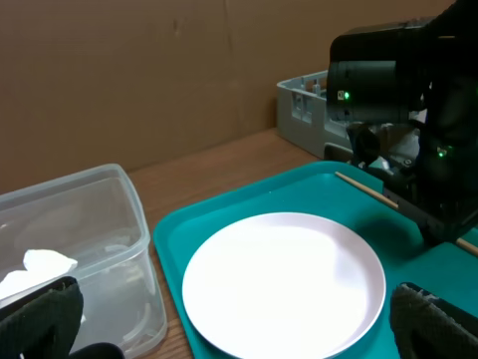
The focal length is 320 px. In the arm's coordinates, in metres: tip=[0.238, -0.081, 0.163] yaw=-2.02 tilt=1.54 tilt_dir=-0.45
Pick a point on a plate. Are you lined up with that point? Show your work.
Plate: pixel (284, 283)
Spot straight below the gripper: below the image
Gap right in the image ≈ 0.025 m
Gap up in the image ≈ 0.162 m
Image right, in the arm's axes = (cos(yaw), sin(yaw)) = (cos(-2.02), sin(-2.02)) = (-0.434, -0.901)
Image up, in the arm's axes = (-sin(yaw), cos(yaw)) = (0.901, -0.434)
Move = gap right · image right + gap up · image up = 0.025 · (-0.434, -0.901) + 0.162 · (0.901, -0.434) = (0.135, -0.093) m
Target = tip + move = (0.238, -0.081) + (0.135, -0.093) = (0.373, -0.174) m
Distance to move = √(0.135² + (-0.093)²) = 0.164 m
Lined up (within 0.02 m)? 0.164 ≥ 0.02, so no
